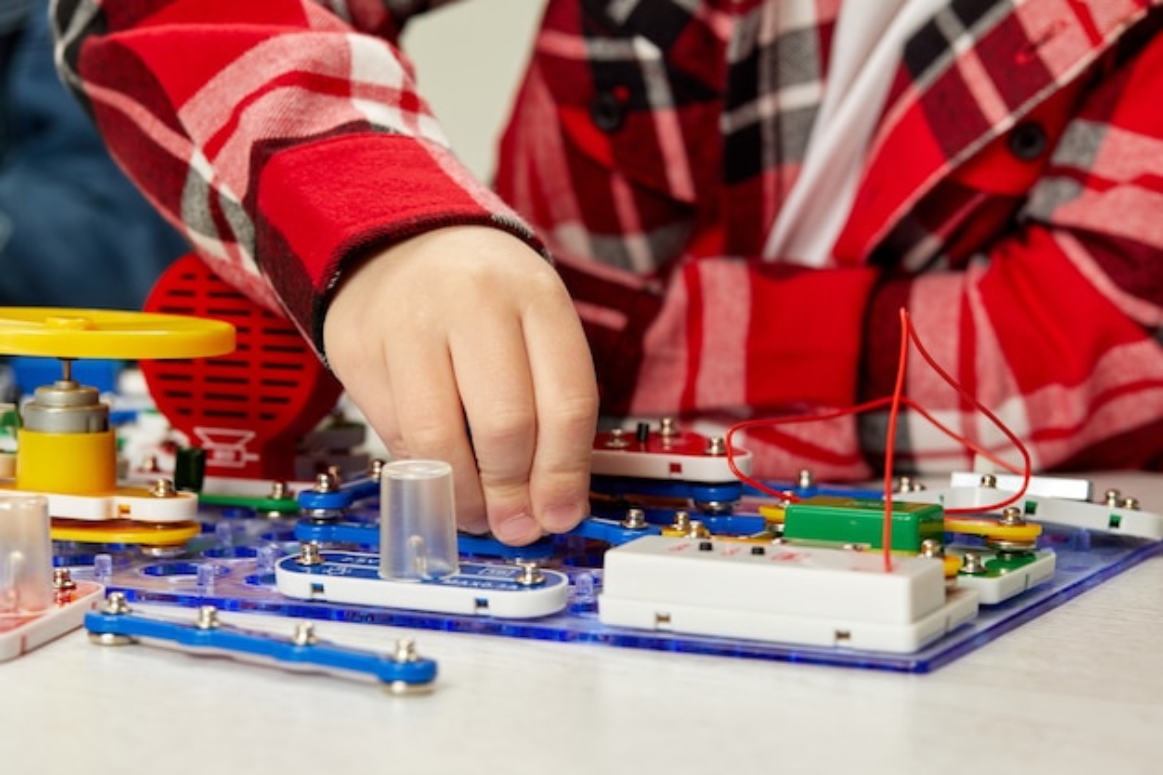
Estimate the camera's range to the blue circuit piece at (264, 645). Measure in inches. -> 22.3
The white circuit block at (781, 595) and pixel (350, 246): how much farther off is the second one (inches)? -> 4.8
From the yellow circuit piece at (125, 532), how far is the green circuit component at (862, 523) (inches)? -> 7.5
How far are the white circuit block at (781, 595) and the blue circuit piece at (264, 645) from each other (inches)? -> 4.6
